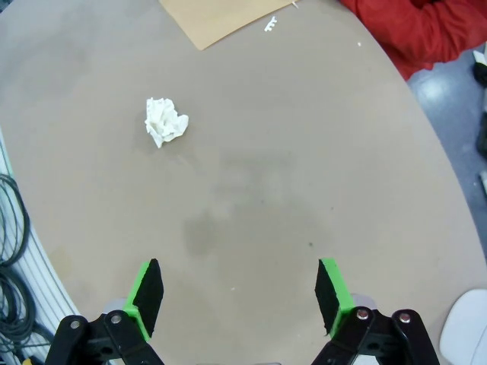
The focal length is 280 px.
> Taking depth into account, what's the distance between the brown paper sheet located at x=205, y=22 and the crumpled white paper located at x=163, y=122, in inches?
about 6.5in
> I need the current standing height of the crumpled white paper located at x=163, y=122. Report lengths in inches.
about 1.2in
